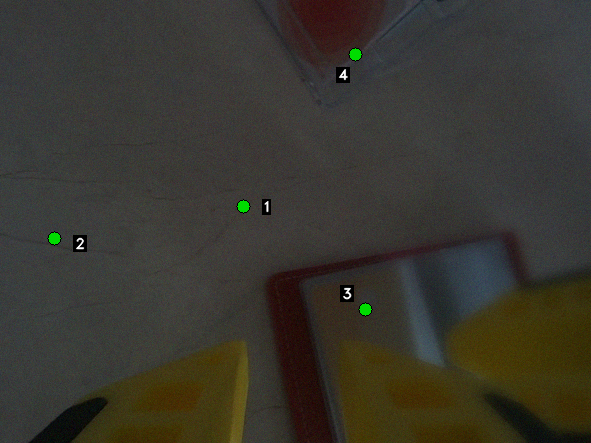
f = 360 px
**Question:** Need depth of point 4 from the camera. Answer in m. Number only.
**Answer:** 0.16

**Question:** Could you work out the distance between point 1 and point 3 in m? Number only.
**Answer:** 0.07

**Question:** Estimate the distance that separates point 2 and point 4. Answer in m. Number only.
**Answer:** 0.14

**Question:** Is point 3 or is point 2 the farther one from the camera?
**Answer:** point 3

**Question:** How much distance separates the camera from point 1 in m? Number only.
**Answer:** 0.15

